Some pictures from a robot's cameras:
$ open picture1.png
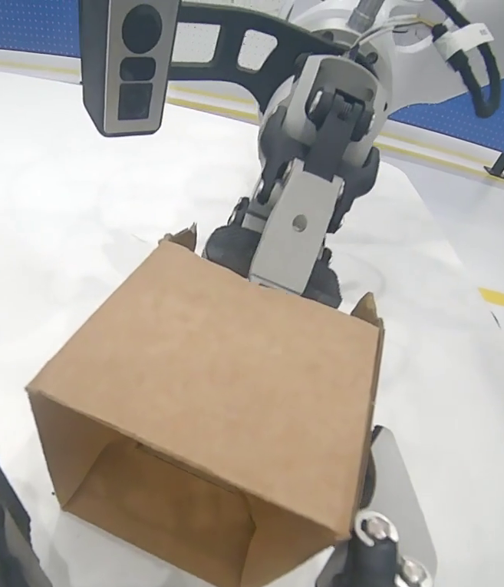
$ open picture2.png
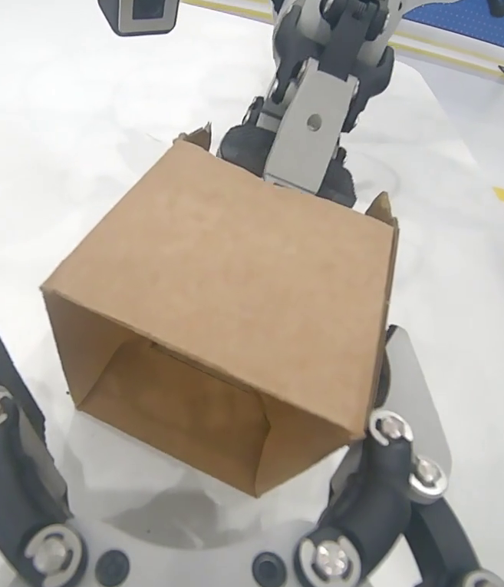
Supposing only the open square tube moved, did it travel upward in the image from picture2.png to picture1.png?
no
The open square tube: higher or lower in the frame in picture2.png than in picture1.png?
higher
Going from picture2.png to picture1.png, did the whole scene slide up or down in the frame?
down
